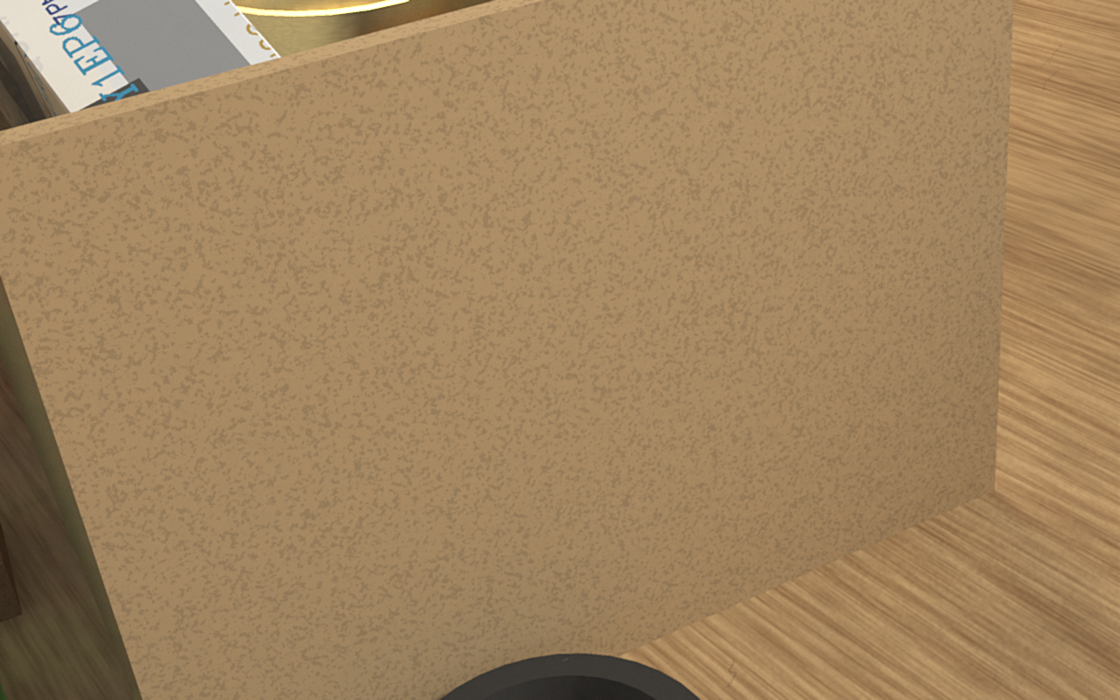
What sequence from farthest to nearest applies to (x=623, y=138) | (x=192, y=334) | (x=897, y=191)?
(x=897, y=191) → (x=623, y=138) → (x=192, y=334)

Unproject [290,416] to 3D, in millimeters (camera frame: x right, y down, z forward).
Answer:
(-72, 18, 406)

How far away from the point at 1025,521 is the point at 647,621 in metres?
0.14

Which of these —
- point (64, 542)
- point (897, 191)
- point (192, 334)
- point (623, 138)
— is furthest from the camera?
point (64, 542)

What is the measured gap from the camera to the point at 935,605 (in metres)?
0.50

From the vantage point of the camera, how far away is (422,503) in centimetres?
43.8

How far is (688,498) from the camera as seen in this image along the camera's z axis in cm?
48.5

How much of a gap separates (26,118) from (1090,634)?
1.380ft

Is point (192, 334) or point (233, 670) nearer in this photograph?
point (192, 334)

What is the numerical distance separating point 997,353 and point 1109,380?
0.11 m

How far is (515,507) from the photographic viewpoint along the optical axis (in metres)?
0.45

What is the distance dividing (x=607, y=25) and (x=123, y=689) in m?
0.28

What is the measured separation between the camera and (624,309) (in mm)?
442

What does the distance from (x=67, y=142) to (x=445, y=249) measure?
102 millimetres

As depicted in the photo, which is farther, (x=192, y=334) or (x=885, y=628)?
(x=885, y=628)

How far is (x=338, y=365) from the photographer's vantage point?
406 mm

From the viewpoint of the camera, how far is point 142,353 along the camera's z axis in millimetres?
379

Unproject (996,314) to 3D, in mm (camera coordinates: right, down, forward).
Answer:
(147, -12, 515)

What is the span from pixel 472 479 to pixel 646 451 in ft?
0.19

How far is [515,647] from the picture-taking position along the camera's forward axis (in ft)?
1.57

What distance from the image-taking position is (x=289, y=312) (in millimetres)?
393

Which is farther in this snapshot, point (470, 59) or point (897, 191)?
point (897, 191)

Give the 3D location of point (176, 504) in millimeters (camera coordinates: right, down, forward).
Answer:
(-100, 40, 401)
